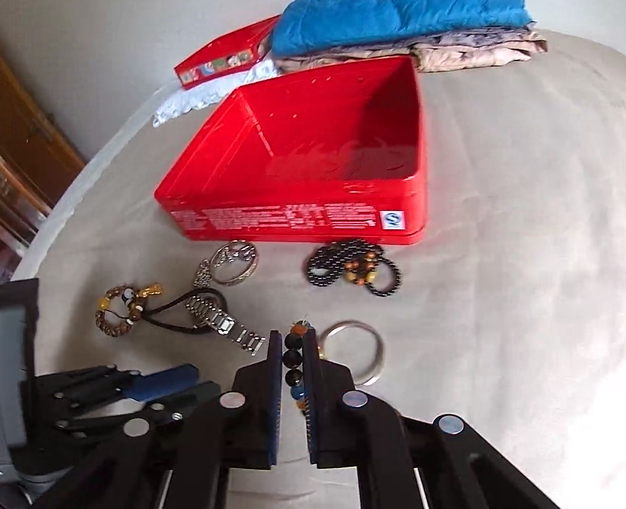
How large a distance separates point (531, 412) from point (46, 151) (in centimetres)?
194.6

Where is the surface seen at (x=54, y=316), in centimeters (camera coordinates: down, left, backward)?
(9.0, 37.9, -33.7)

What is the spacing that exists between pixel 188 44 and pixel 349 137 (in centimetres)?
79.5

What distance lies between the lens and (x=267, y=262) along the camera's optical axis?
0.274 metres

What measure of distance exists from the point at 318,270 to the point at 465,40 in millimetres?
445

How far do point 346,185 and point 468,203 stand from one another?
0.121 m

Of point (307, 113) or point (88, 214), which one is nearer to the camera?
point (307, 113)

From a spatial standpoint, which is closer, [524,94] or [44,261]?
[524,94]

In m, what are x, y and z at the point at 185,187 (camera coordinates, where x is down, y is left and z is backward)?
(-0.076, 0.142, -0.322)

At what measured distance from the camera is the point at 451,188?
0.261m

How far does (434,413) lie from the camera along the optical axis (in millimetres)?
165

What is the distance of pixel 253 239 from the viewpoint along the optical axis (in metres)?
0.291

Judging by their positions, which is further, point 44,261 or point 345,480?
point 44,261

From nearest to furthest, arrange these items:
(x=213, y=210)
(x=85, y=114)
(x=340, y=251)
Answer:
(x=340, y=251), (x=213, y=210), (x=85, y=114)

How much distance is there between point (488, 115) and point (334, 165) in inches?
7.99

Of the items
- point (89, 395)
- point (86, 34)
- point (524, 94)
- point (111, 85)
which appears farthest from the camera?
point (111, 85)

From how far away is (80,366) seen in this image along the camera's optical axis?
265 millimetres

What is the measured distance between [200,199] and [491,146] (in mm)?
294

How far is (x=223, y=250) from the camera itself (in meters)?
0.297

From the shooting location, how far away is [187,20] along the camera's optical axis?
27.15 inches

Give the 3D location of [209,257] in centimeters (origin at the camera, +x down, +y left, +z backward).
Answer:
(0.3, 10.3, -30.1)

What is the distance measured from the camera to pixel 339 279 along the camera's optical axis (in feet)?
0.793

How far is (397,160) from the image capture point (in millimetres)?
301
